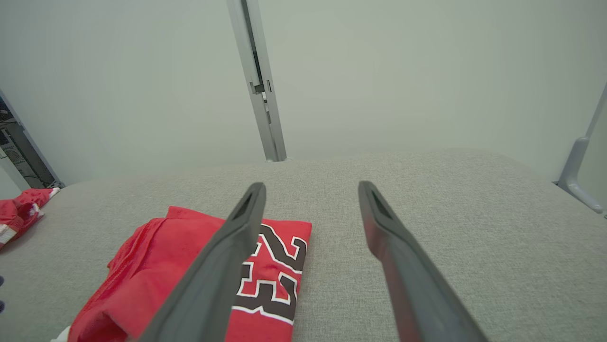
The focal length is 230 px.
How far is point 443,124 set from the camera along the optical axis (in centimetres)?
71.0

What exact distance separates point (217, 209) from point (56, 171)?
3.706 ft

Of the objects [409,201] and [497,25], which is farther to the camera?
[497,25]

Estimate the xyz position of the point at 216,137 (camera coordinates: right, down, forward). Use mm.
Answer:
(-300, -111, 817)

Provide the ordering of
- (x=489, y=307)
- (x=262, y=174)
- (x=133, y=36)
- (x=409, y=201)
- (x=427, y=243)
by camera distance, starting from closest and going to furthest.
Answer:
(x=489, y=307), (x=427, y=243), (x=409, y=201), (x=262, y=174), (x=133, y=36)

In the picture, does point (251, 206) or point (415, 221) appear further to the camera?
point (415, 221)

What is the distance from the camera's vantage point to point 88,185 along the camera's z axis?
0.55m

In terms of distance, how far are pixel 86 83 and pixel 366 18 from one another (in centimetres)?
92.7

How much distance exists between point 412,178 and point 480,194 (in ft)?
0.29

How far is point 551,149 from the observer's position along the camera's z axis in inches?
27.91

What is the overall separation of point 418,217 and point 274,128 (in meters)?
0.58

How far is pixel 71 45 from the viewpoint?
71.3 cm

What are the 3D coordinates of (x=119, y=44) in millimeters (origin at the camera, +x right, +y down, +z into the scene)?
(-566, -388, 699)

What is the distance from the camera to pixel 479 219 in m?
0.28

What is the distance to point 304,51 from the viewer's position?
0.66m

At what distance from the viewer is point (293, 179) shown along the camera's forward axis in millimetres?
414

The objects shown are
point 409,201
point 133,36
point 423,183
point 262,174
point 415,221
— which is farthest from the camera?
point 133,36

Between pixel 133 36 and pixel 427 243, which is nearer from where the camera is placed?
pixel 427 243

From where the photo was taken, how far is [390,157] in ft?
1.47

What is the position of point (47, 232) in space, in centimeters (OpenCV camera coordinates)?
(-43.2, 10.6, 37.4)

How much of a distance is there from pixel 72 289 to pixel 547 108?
1115 millimetres

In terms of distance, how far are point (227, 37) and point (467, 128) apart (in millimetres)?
766

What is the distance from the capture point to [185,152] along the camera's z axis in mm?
858
